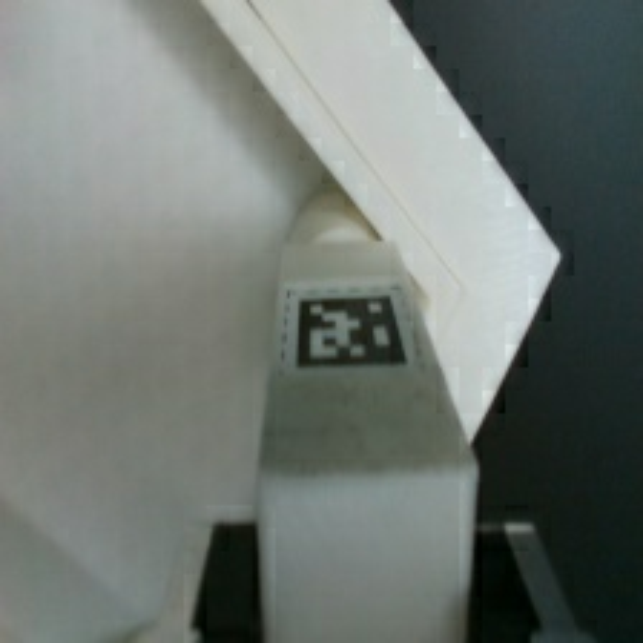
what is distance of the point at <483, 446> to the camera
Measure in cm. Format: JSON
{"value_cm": 17.2}

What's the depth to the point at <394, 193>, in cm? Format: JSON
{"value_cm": 12.2}

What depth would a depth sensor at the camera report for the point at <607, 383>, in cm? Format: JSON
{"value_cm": 17.2}

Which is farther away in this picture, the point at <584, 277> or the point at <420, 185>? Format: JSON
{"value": "point at <584, 277>"}

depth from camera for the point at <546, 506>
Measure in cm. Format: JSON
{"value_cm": 18.0}

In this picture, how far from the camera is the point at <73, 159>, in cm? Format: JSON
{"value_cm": 13.8}

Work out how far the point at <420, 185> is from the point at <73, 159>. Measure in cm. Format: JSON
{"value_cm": 10.4}

